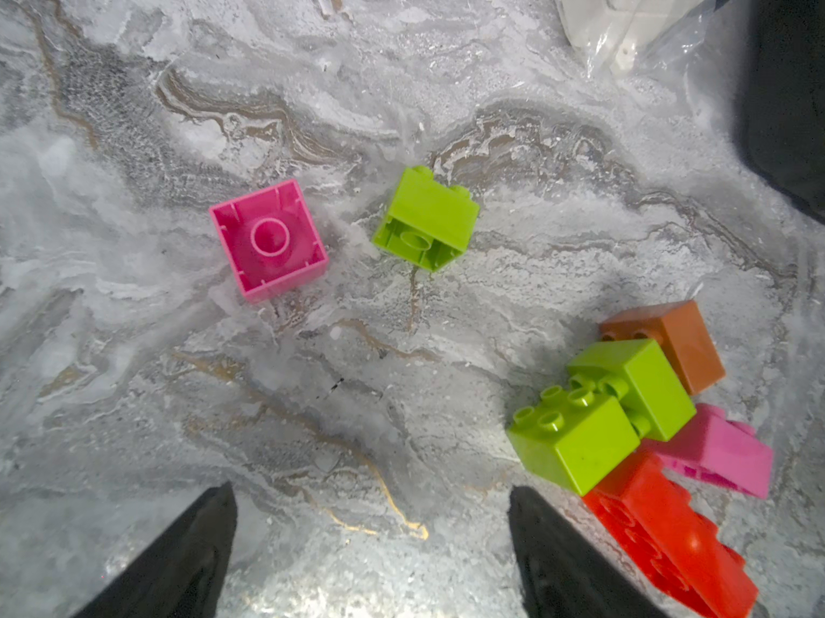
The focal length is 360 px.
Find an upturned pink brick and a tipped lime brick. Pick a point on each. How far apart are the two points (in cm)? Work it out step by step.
Upturned pink brick: at (268, 240), depth ≈ 13.1 cm
Tipped lime brick: at (425, 221), depth ≈ 12.9 cm
Gap across the image ≈ 5.7 cm
Depth gap = 13.1 − 12.9 = 0.2 cm
Total distance = √(gap across the image² + depth gap²) = √(5.7² + 0.2²) = 5.7 cm
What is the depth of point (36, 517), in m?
0.121
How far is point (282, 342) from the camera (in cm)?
14.4
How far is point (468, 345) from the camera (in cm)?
15.9
